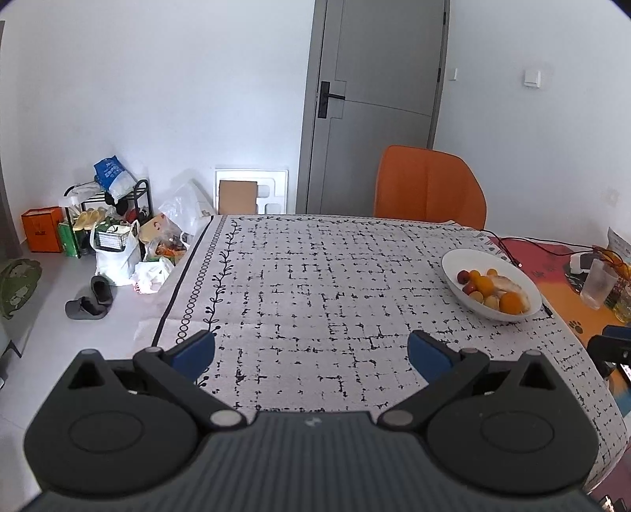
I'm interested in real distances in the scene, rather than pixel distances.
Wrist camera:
[INFO] spatial distance point column 378, row 135 to point column 366, row 19: 2.6 ft
[INFO] depth at the desk at column 316, row 284: 1.4 ft
[INFO] point column 253, row 209 distance from viewpoint: 6.0 ft
[INFO] range to point column 366, row 19: 4.3 ft
